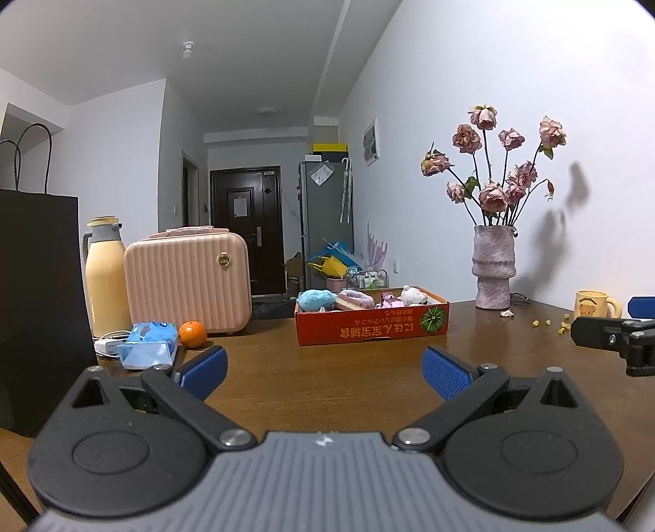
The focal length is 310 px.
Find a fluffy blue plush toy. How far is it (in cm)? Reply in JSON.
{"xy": [310, 300], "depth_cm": 65.6}
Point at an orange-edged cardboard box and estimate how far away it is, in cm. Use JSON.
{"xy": [424, 320], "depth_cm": 61.7}
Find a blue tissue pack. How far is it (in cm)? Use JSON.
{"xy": [151, 344], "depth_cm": 46.9}
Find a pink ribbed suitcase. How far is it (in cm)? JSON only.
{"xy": [187, 274], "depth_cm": 64.3}
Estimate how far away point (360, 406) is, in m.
0.372
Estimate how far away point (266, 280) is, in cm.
504.9
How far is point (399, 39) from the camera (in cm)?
159.0
